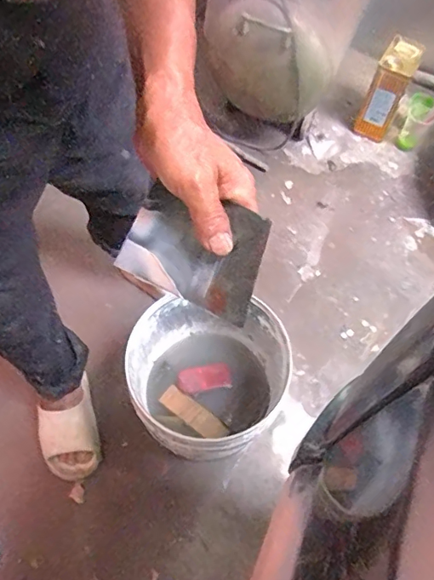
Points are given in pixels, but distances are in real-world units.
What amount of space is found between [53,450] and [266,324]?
1.746 feet

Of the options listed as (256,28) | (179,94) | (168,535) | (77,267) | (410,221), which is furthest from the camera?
(410,221)

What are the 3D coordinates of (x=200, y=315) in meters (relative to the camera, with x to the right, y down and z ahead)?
(-0.034, 0.053, 1.002)

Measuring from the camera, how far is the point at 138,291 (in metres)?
1.259

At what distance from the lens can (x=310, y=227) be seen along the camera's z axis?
139.5 centimetres

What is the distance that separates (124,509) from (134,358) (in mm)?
381

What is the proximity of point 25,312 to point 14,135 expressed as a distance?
295 mm

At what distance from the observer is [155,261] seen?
40.2 centimetres

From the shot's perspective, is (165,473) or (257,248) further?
(165,473)

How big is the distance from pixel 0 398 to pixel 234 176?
3.599 feet

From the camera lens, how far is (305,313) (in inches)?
48.80

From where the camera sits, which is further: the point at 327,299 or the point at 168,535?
the point at 327,299

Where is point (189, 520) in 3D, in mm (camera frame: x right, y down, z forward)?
(-59, 494, 1034)

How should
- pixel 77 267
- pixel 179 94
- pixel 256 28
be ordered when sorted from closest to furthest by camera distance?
pixel 179 94 < pixel 256 28 < pixel 77 267

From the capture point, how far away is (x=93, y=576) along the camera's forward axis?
0.957 m

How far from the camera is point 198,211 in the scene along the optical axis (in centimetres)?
35.6

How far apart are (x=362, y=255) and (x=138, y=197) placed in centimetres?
77.1

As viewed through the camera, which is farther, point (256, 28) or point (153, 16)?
point (256, 28)

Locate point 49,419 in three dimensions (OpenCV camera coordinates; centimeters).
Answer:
(-35.8, 27.7, 103.8)

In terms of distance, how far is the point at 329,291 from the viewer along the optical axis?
1294 millimetres

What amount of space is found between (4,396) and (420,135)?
1.416 metres

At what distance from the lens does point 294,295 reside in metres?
1.272

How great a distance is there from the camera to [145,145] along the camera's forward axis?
365mm
